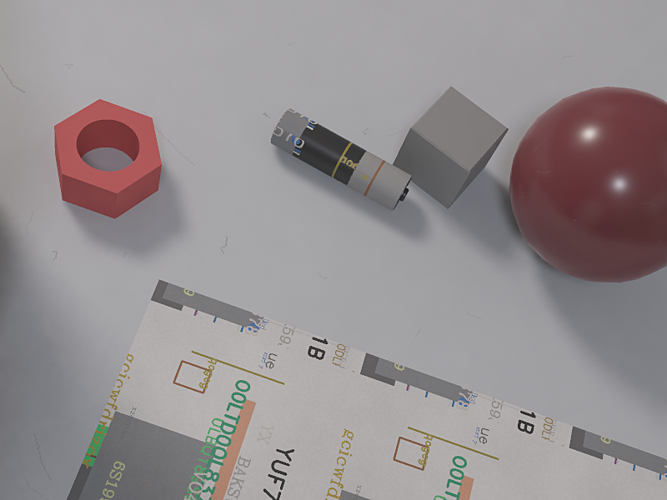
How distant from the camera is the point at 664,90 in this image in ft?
1.440

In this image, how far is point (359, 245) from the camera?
374 mm

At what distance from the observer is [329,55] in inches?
16.16

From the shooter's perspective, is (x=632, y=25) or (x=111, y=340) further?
(x=632, y=25)

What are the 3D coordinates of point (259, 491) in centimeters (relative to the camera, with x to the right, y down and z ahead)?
(-2.2, 7.3, 32.5)

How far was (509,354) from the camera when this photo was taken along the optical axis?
36.6 centimetres

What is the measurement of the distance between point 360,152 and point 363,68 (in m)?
0.051

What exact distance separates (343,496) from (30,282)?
4.70 inches

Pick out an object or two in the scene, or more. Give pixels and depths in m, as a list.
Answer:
- battery [341, 159]: 0.373 m
- cube [449, 147]: 0.369 m

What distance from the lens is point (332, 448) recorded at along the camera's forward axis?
336mm

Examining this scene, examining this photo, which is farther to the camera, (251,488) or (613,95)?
(613,95)

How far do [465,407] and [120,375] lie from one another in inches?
4.41

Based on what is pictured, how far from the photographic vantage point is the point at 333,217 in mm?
377

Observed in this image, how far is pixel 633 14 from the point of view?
0.456 metres

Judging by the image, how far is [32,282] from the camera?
13.44 inches

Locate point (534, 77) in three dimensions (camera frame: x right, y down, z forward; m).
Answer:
(0.080, -0.069, 0.427)

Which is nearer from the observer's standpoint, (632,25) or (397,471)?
(397,471)

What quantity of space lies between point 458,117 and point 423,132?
0.016 metres
